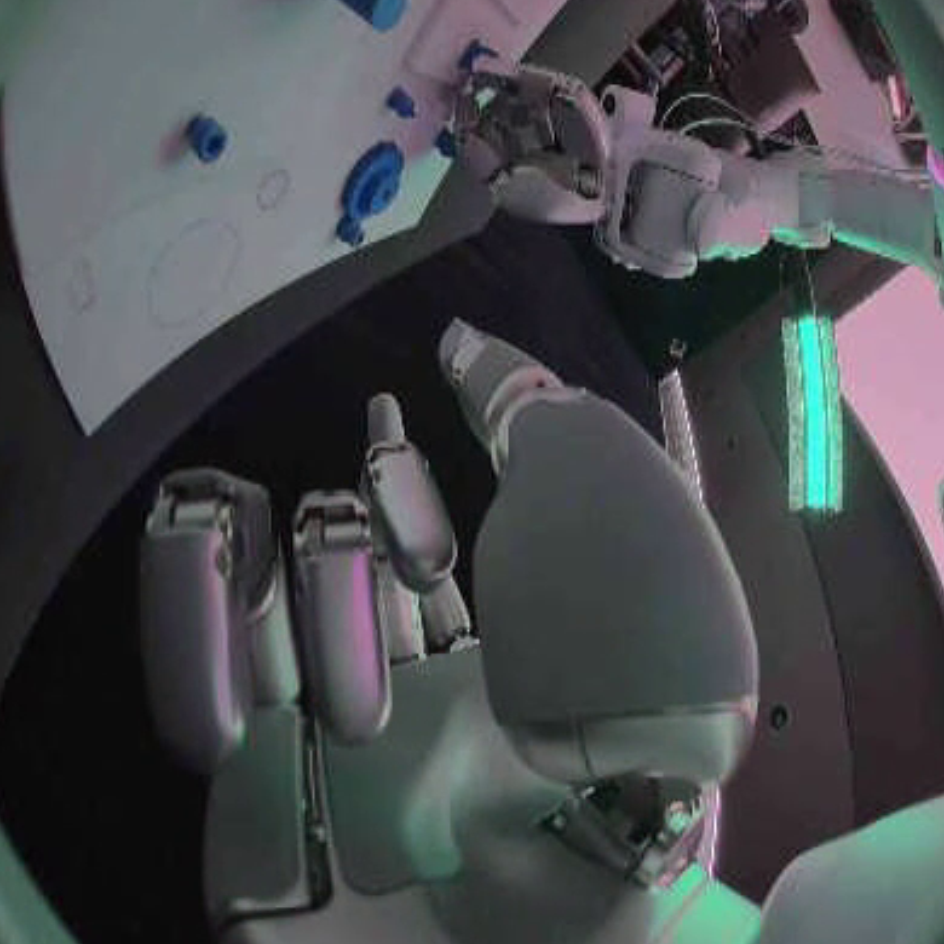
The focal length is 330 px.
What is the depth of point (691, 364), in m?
2.219
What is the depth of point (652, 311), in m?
2.166
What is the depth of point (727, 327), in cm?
203.0
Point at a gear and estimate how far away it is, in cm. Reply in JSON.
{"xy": [371, 180], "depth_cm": 21.0}
